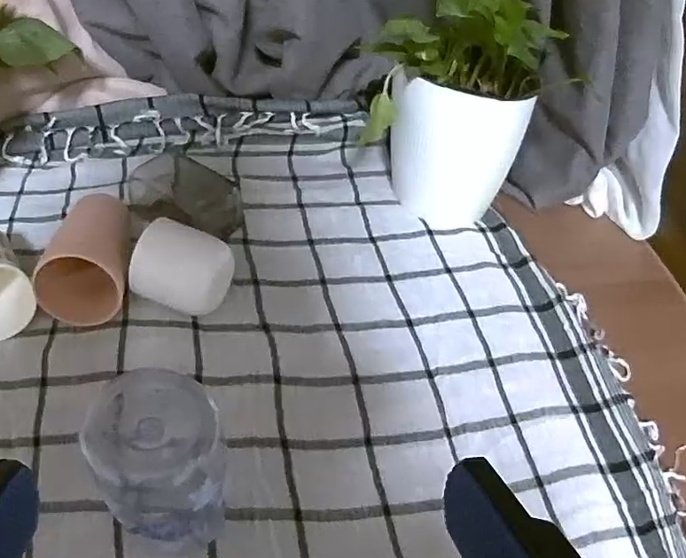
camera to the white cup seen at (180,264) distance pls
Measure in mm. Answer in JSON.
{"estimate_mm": 402}
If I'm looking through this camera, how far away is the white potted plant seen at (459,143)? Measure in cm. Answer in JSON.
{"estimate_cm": 48.1}
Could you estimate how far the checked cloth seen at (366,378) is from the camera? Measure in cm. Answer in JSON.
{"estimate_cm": 41.3}
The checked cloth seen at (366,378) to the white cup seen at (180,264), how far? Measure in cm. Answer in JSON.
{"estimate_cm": 16.6}
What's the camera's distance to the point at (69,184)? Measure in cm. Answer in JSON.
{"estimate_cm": 54.8}
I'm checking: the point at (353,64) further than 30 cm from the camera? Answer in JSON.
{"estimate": true}
